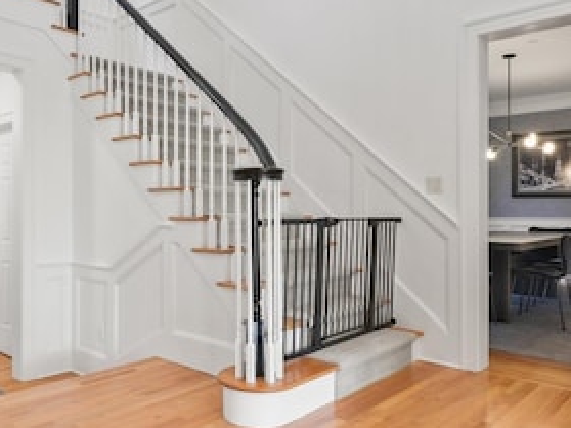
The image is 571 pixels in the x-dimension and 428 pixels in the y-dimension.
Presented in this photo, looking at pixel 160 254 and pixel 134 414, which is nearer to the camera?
pixel 134 414

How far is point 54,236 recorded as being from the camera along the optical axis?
160 inches

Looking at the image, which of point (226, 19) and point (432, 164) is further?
point (226, 19)

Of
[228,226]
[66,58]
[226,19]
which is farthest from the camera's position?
[226,19]

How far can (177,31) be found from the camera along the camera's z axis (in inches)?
209

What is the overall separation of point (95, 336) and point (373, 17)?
3236mm

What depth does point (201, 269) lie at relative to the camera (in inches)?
130

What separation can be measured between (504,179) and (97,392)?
7700 mm

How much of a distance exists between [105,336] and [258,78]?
252cm

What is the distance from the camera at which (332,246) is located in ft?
11.2

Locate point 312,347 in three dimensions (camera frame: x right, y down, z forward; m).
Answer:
(0.13, 0.77, 3.08)

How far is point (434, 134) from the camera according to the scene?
3.71 meters

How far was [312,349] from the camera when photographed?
307 cm

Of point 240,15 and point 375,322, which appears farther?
point 240,15

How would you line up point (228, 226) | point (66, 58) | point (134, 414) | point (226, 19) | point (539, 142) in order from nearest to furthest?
1. point (134, 414)
2. point (228, 226)
3. point (66, 58)
4. point (226, 19)
5. point (539, 142)

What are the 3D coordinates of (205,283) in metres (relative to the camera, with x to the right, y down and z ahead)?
(-0.53, 0.44, 3.30)

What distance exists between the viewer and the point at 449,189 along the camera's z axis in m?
3.64

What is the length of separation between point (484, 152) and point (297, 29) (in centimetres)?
186

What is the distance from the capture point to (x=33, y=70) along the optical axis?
12.8 ft

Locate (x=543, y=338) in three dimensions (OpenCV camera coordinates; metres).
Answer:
(2.02, 1.00, 4.49)

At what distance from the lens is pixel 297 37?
4.44 m

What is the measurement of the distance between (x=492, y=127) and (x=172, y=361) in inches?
291

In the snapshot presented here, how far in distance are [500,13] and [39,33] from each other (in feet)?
10.8
